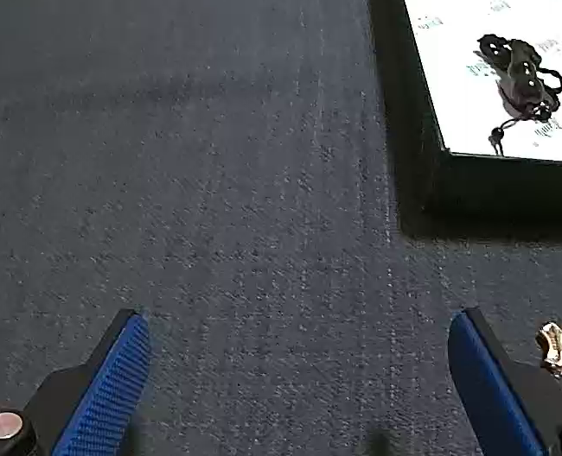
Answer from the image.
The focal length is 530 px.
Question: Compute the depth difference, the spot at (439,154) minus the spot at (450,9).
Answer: about -4.3 inches

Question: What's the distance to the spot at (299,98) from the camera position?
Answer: about 9.2 inches

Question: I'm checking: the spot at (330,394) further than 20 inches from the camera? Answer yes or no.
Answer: no

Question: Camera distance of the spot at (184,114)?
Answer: about 8.9 inches

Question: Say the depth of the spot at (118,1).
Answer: about 11.0 inches

